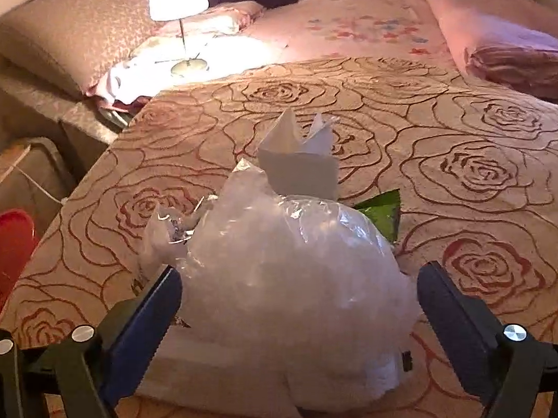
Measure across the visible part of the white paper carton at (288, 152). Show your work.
Real size ≈ 4.2 cm
Opposite edges: (258, 149), (335, 157)
Apparent size = √((335 − 258)² + (157 − 149)²) = 77 px
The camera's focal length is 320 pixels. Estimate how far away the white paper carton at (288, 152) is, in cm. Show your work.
Depth = focal length × real size / apparent size = 320 × 4.2 / 77 = 17.5 cm
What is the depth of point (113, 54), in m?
0.914
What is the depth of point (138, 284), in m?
0.179
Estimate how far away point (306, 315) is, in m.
0.101
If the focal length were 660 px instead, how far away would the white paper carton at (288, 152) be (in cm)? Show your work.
Depth = focal length × real size / apparent size = 660 × 4.2 / 77 = 36.0 cm
